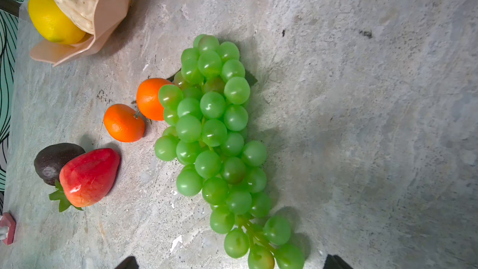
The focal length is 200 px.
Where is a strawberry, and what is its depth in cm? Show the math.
Location: (84, 184)
Edge pixels: (75, 158), (97, 202)
Size in pixels = sqrt((97 - 75)**2 + (202 - 158)**2) = 49 px
True size ~ 5.8 cm
Distance = focal length * true size / size in pixels = 200 * 5.8 / 49 = 23.7 cm
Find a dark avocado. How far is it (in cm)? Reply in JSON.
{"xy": [52, 158], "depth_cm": 26.4}
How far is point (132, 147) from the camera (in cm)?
26.0
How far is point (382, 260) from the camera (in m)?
0.122
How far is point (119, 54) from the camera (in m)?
0.297
